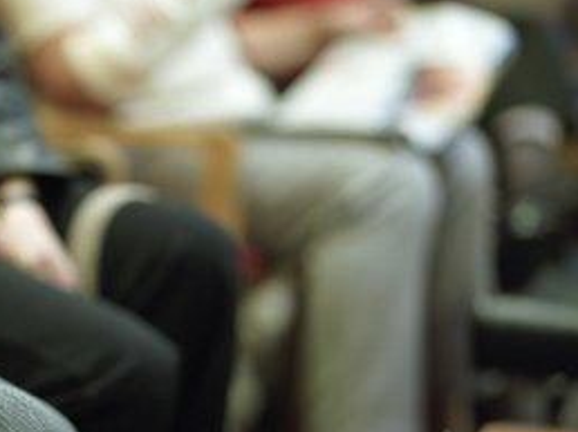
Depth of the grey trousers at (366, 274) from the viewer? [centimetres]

About 327 cm

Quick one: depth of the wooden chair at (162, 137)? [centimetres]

About 320 cm

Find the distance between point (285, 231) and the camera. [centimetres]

About 338 cm

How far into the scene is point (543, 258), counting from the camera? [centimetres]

About 352 cm

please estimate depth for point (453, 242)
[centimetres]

About 352 cm

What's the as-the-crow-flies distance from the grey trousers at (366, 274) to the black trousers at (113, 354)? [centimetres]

About 93 cm

